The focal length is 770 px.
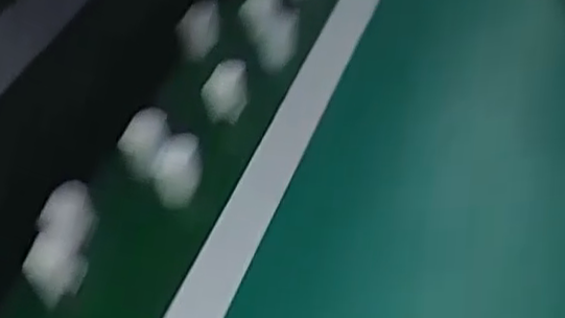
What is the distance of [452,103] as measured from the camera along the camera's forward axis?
3.038ft

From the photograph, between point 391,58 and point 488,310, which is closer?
point 391,58

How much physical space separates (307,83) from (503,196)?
0.322 m

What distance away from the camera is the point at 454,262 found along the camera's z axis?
107.4 centimetres

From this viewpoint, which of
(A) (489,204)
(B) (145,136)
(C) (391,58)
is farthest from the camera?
(A) (489,204)

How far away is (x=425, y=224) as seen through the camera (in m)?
1.016

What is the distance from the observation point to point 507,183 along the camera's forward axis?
3.349 feet

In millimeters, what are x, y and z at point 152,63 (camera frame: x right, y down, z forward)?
(-146, -107, 883)

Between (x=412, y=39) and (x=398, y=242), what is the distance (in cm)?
28.8

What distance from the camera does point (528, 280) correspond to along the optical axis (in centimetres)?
110.8

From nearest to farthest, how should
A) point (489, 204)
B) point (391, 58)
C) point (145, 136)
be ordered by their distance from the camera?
1. point (145, 136)
2. point (391, 58)
3. point (489, 204)

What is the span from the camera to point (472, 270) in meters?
1.087

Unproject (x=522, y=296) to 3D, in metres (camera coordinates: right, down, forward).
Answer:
(0.356, 0.203, 1.114)

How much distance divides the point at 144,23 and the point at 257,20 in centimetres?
13.2

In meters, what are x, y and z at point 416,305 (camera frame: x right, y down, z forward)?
(0.190, 0.209, 1.076)

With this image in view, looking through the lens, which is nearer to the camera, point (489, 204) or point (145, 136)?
point (145, 136)

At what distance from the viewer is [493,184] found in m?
1.017

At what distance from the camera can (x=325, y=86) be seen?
0.953 meters

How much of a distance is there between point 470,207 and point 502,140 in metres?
0.104

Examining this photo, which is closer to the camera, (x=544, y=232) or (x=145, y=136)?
(x=145, y=136)

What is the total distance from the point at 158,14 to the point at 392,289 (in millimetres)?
485

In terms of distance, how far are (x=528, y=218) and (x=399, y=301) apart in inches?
8.49

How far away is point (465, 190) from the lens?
100.9 cm
